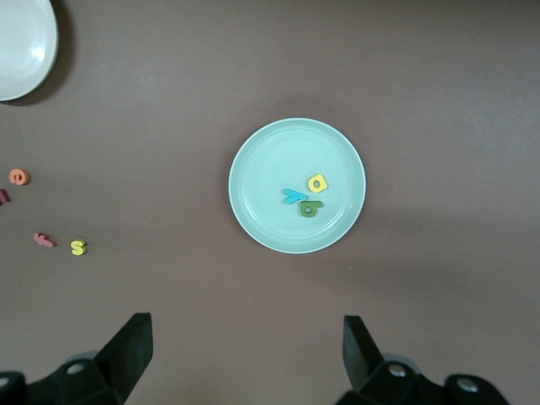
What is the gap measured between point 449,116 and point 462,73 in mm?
61

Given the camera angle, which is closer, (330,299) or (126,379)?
(126,379)

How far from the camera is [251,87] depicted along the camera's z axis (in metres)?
0.476

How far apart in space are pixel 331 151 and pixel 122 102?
1.055ft

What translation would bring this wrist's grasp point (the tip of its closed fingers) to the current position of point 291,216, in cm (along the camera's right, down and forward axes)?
(4.0, -4.0, 33.7)

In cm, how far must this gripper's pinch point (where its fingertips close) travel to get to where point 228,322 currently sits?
41.4

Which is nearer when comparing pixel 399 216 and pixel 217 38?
pixel 217 38

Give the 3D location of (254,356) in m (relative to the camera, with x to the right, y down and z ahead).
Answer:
(-0.030, 0.262, 0.557)

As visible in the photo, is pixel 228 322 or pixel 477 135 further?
pixel 228 322

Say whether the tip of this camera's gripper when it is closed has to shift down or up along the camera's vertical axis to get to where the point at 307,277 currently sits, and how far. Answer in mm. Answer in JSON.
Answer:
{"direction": "down", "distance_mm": 58}

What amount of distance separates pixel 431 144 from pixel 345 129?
0.128 m

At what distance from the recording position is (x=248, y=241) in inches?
20.47

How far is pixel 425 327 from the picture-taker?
52.8 centimetres

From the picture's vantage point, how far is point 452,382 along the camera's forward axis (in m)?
0.098

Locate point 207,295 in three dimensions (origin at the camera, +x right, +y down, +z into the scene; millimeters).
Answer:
(-108, 153, 541)

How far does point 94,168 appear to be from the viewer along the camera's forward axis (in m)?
0.512

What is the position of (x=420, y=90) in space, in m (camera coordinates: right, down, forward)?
(0.212, -0.162, 0.464)

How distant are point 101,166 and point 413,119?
48.0 centimetres

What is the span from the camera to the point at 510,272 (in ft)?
1.653

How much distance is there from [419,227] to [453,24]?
29.0 centimetres

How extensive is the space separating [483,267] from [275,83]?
428mm

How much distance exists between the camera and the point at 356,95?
1.543ft

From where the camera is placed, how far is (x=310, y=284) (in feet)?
1.728

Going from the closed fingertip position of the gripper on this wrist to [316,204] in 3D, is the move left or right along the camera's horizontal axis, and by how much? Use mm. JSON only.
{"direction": "right", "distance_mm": 78}

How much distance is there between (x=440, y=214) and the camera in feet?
1.622
